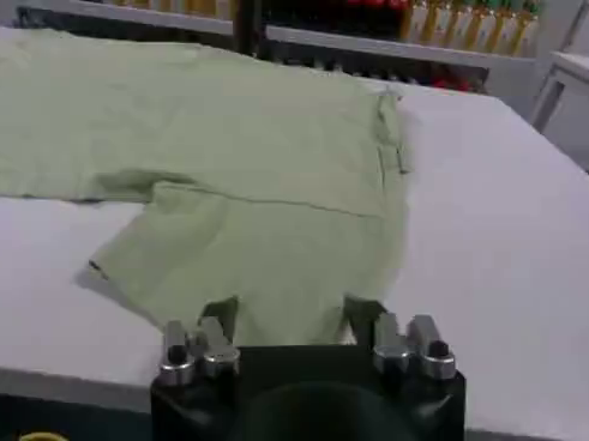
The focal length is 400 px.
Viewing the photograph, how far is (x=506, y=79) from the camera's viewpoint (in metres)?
1.354

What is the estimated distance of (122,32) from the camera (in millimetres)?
1316

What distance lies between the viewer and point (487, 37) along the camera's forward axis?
1.260 meters

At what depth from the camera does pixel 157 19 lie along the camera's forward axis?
1247 mm

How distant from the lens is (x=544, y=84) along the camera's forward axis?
3.984ft

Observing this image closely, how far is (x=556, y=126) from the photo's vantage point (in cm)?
216.3

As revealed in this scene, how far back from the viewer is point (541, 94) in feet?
4.016
